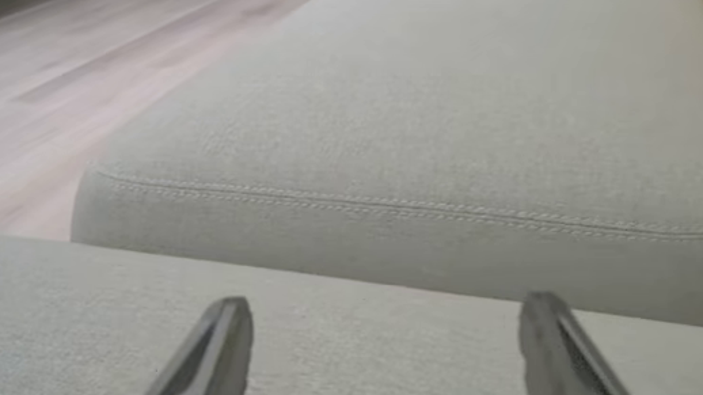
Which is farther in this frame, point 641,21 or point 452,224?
point 641,21

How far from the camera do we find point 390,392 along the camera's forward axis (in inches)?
9.23

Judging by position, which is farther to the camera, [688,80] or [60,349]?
[688,80]

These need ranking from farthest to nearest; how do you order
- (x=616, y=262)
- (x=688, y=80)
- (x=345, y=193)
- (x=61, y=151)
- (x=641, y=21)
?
(x=61, y=151) > (x=641, y=21) > (x=688, y=80) > (x=345, y=193) > (x=616, y=262)

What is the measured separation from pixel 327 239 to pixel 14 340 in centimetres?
22.6

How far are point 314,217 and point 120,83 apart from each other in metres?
1.55

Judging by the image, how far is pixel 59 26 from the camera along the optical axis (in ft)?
8.20

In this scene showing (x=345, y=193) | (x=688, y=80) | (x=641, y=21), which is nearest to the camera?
(x=345, y=193)

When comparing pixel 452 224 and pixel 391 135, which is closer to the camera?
pixel 452 224

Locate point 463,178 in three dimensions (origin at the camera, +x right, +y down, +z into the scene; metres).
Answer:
(0.077, -0.013, 0.459)

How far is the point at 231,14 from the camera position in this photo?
8.153ft

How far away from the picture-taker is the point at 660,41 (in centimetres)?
67.6

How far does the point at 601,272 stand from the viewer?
1.358ft

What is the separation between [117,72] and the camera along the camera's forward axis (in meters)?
1.96

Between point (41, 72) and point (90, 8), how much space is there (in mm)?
859

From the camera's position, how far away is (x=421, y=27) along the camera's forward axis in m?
0.71

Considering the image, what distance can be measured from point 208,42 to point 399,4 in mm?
1451

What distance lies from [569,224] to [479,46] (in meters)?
0.28

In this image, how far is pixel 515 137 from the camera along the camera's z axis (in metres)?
0.48

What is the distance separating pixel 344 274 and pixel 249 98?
0.20m

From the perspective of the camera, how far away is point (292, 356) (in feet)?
0.85

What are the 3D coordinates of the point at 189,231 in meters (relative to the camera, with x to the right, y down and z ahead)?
(-0.120, 0.026, 0.502)

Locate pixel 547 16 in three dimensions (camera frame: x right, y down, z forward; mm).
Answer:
(213, -194, 738)
